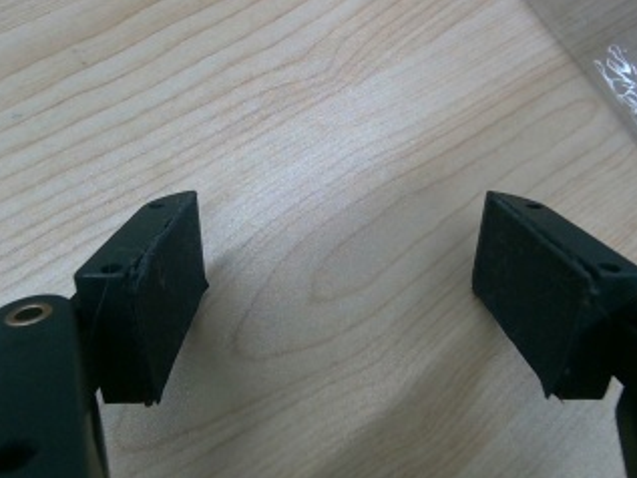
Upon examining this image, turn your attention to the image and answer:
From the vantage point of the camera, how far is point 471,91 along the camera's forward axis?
13.2 centimetres

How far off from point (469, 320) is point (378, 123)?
6.0 centimetres

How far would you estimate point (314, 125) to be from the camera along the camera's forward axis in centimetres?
12.5

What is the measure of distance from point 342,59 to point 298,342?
89 millimetres

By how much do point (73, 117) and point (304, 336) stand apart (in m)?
0.092

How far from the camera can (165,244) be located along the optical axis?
0.068 m

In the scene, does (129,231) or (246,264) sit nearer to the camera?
(129,231)

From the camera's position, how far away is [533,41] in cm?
14.2

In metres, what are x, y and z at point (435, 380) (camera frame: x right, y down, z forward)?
(0.026, 0.031, 0.096)

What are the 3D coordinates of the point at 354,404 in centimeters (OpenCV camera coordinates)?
(0.8, 3.6, 9.4)

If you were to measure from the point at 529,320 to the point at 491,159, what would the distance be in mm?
70

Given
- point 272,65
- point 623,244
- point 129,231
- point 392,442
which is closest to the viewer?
point 129,231

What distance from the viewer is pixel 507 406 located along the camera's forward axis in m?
0.094

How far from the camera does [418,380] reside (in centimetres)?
9.6

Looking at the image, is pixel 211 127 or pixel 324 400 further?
pixel 211 127

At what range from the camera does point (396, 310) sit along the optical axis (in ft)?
0.338

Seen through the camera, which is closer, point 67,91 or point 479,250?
point 479,250

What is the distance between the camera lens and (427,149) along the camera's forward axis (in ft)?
0.402

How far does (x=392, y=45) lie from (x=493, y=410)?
11.0 centimetres

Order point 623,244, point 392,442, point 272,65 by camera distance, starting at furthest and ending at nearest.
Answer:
point 272,65, point 623,244, point 392,442

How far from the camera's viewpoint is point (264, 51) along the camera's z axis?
5.41 inches

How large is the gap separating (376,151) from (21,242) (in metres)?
0.095

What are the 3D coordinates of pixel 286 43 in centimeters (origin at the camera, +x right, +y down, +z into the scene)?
(-1.0, -6.3, 13.9)
